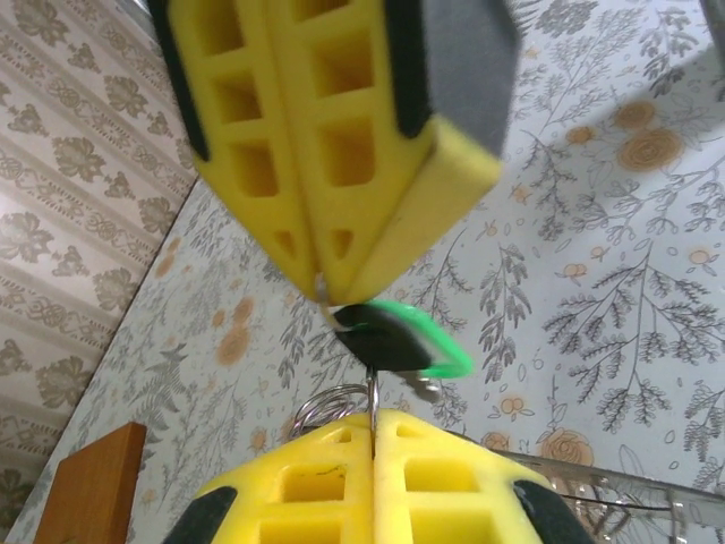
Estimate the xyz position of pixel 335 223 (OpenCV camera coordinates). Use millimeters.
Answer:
(-5, -8, 74)

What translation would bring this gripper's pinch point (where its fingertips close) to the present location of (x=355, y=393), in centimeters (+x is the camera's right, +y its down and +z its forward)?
(-1.0, 5.7, 23.8)

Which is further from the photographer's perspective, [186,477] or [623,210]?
[186,477]

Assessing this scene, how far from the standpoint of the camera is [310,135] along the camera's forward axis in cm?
7.0

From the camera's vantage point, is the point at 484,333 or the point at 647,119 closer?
the point at 484,333

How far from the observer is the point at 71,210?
0.610 m

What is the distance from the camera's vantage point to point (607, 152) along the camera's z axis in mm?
328

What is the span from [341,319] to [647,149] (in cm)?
31.9

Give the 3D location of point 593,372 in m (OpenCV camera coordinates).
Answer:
(0.131, 0.057, 0.252)

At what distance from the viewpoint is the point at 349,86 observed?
0.071 m

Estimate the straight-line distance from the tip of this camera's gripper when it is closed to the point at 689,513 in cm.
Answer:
19.3

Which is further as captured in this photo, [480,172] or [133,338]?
[133,338]

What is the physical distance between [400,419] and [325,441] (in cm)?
1.6

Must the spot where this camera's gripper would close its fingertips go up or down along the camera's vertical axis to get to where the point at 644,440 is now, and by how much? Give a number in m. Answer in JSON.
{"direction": "down", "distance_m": 0.051}

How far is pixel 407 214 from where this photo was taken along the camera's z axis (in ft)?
0.229

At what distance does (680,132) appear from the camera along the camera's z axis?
0.304 metres

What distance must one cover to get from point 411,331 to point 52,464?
0.618 metres

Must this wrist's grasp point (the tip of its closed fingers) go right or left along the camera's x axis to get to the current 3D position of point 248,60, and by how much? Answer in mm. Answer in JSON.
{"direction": "left", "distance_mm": 20}

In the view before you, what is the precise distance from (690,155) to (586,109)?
9.9 cm

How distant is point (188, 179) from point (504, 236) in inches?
24.32

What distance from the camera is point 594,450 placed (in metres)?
0.231

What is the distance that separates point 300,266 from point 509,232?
286 millimetres

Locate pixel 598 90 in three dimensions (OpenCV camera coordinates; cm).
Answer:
(19.5, -15.3, 36.8)

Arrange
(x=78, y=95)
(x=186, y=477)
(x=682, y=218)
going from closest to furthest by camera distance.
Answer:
1. (x=682, y=218)
2. (x=186, y=477)
3. (x=78, y=95)

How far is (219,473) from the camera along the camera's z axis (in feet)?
1.210

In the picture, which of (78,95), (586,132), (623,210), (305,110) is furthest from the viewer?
(78,95)

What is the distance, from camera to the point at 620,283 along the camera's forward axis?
271mm
